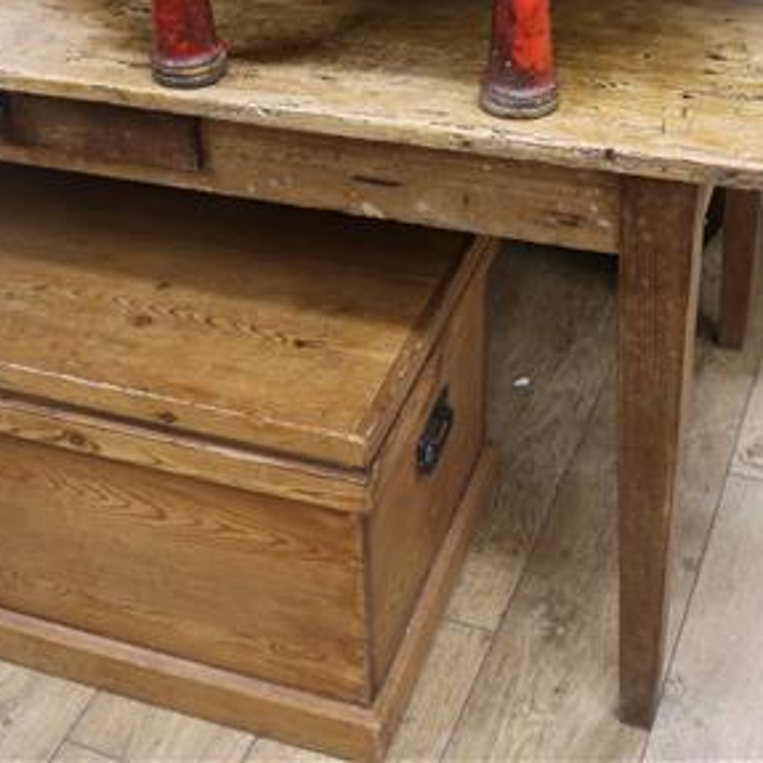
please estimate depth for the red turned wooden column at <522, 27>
2.43 m
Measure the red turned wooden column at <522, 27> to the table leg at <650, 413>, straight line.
0.48 m
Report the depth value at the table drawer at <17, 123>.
2.74 m
